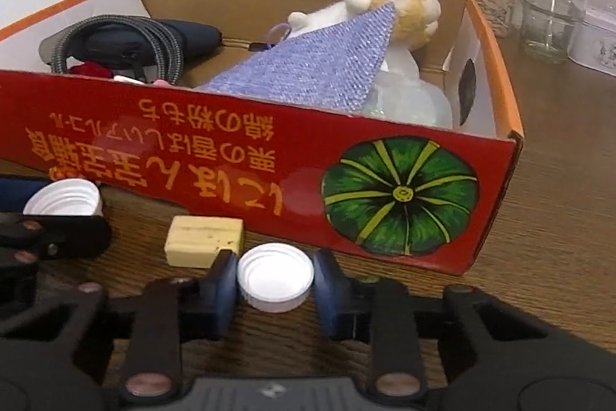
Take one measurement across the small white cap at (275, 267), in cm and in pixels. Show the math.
True span ≈ 2.6 cm
Endpoints: (275, 242), (275, 313)
Apparent span = 313 - 242 = 71 px
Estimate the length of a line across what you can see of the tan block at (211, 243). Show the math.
True span ≈ 3.3 cm
Endpoints: (166, 241), (243, 245)
Apparent span = √((243 - 166)² + (245 - 241)²) = 77 px
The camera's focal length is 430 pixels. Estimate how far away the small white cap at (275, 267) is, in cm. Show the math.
Distance from the camera = focal length · true span / apparent span = 430 · 2.6 / 71 = 15.7 cm
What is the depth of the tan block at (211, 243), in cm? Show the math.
Distance from the camera = focal length · true span / apparent span = 430 · 3.3 / 77 = 18.4 cm
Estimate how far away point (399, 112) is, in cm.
18.4
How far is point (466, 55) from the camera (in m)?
0.26
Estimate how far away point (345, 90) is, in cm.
18.7
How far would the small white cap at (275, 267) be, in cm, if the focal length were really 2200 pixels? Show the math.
Distance from the camera = focal length · true span / apparent span = 2200 · 2.6 / 71 = 80.6 cm
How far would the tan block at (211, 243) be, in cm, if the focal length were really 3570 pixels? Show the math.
Distance from the camera = focal length · true span / apparent span = 3570 · 3.3 / 77 = 153.0 cm
